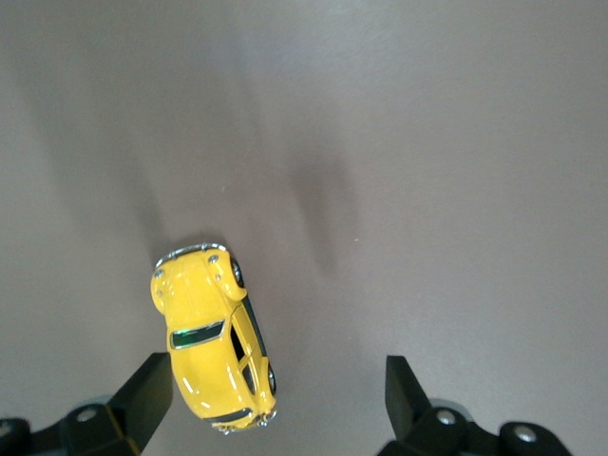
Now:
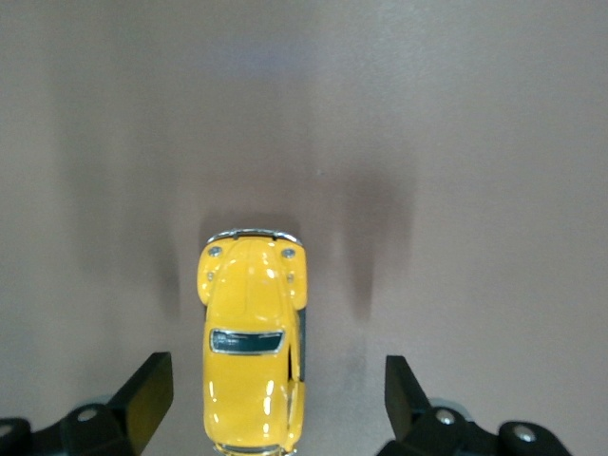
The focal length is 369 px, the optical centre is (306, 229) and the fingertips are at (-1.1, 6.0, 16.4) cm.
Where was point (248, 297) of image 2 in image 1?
[190, 302]
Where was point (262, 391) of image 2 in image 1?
[218, 369]
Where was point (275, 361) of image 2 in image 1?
[222, 343]
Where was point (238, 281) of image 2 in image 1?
[180, 291]
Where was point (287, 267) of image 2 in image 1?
[215, 270]
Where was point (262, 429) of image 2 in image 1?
[231, 399]
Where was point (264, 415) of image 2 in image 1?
[227, 387]
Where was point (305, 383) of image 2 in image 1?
[267, 356]
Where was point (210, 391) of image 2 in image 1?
[180, 379]
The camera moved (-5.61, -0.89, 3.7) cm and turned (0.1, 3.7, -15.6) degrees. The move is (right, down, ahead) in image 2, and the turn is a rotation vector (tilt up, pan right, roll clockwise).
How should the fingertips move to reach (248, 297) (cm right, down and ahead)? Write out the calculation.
Same point in image 1: (190, 302)
Lens distortion: small
With the camera's turn undone = (190, 302) rotated by (-0.1, -3.7, 15.6) degrees = (147, 266)
Parallax in x = 147 − 248 = -101 px
Pixels from centre = 147 − 306 = -159 px
Depth = (focal length × move right − pixels from centre × move ahead) ÷ parallax = (369 × (-5.61) − (-159) × 3.7) ÷ (-101) = (-2070.09 − (-588.3)) ÷ (-101) = -1481.79 ÷ (-101) = 14.7 cm
Right of the camera = (x − centre x) × depth ÷ focal length = (248 − 306) × 14.7 ÷ 369 = -2.3 cm
Down from the camera = (y − centre y) × depth ÷ focal length = (297 − 229) × 14.7 ÷ 369 = 2.7 cm
From the fingertips = (right, down, depth) − fingertips = (-2.3, 2.7, 14.7) − (-1.1, 6.0, 16.4) = (-1.2, -3.3, -1.7) cm
Would the fingertips close on that exact spot? no
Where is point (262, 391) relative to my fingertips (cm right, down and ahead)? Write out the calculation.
Same point in image 1: (218, 369)
Lens distortion: small
With the camera's turn undone = (218, 369) rotated by (-0.1, -3.7, 15.6) degrees = (157, 340)
Parallax in x = 157 − 262 = -105 px
Pixels from centre = 157 − 306 = -149 px
Depth = (focal length × move right − pixels from centre × move ahead) ÷ parallax = (369 × (-5.61) − (-149) × 3.7) ÷ (-105) = (-2070.09 − (-551.3)) ÷ (-105) = -1518.79 ÷ (-105) = 14.5 cm
Right of the camera = (x − centre x) × depth ÷ focal length = (262 − 306) × 14.5 ÷ 369 = -1.7 cm
Down from the camera = (y − centre y) × depth ÷ focal length = (391 − 229) × 14.5 ÷ 369 = 6.4 cm
From the fingertips = (right, down, depth) − fingertips = (-1.7, 6.4, 14.5) − (-1.1, 6.0, 16.4) = (-0.6, 0.4, -1.9) cm
Would the fingertips close on that exact spot? yes
